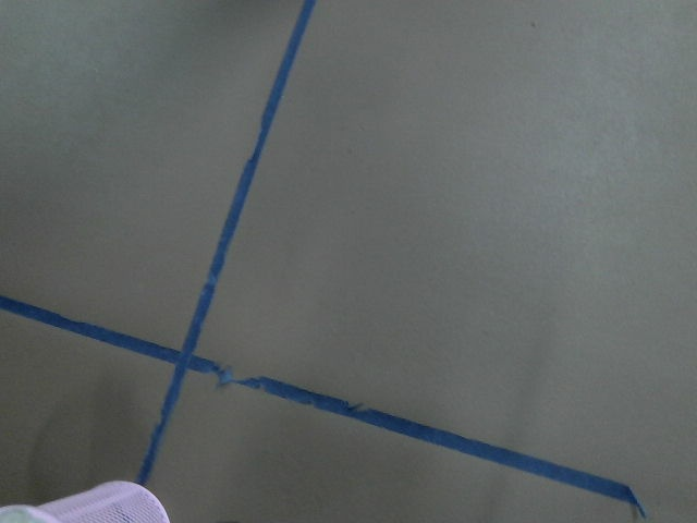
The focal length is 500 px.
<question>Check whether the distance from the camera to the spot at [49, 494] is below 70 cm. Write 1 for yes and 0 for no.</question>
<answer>1</answer>
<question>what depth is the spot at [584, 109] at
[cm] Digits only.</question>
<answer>37.4</answer>
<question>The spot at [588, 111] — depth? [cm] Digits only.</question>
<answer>37.3</answer>
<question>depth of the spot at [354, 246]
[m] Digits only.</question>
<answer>0.373</answer>
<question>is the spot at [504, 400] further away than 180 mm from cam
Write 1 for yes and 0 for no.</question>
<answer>1</answer>
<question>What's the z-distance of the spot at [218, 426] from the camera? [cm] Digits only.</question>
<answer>35.4</answer>
